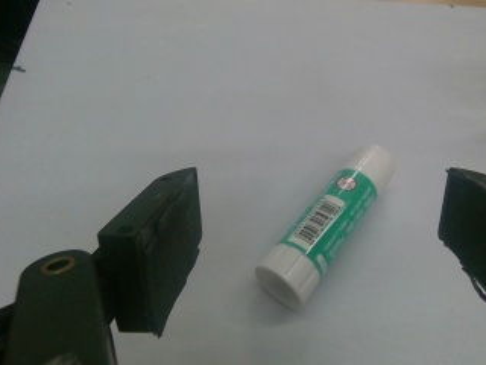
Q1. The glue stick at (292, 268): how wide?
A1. Best guess: 22mm.

